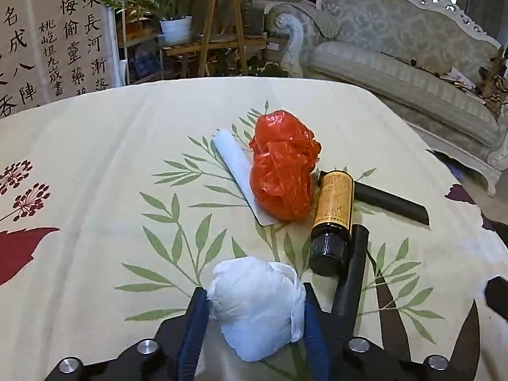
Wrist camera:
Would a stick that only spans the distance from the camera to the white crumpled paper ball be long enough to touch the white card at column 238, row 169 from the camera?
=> No.
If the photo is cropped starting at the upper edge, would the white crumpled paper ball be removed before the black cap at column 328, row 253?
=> No.
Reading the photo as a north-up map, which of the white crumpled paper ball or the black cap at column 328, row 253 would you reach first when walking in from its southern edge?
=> The white crumpled paper ball.
